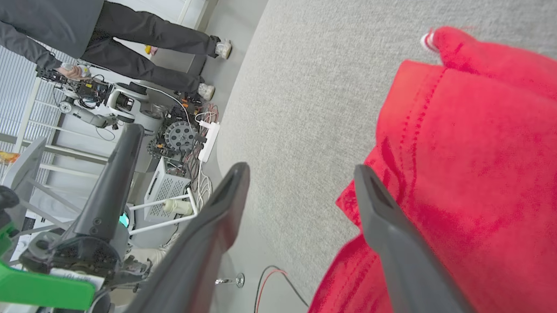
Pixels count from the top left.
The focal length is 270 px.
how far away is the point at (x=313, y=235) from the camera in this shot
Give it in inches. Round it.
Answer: About 8 inches.
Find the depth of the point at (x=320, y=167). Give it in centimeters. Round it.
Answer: That's 21 centimeters.
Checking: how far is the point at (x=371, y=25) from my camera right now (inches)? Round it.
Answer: It's roughly 8 inches from the lens.
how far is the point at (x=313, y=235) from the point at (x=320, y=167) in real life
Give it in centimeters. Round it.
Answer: ~5 centimeters
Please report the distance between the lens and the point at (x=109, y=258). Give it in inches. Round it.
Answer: Estimated at 8 inches.
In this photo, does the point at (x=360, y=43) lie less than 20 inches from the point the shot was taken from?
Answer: Yes
